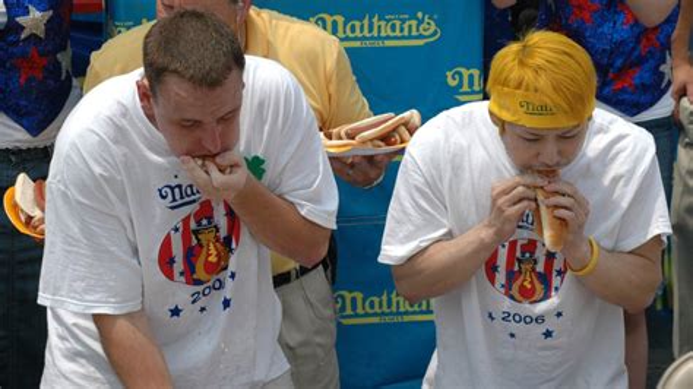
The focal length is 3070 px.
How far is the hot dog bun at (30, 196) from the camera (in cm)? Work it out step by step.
Edges: (20, 173), (34, 219)
Actual size ≈ 13.9 cm
Size in pixels = √((34 − 20)² + (219 − 173)²) = 48 px
Depth = focal length × actual size / size in pixels = 3070 × 13.9 / 48 = 889.0 cm
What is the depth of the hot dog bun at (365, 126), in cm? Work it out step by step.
Edges: (343, 135), (395, 114)
Actual size ≈ 16.0 cm
Size in pixels = √((395 − 343)² + (135 − 114)²) = 56 px
Depth = focal length × actual size / size in pixels = 3070 × 16.0 / 56 = 877.1 cm
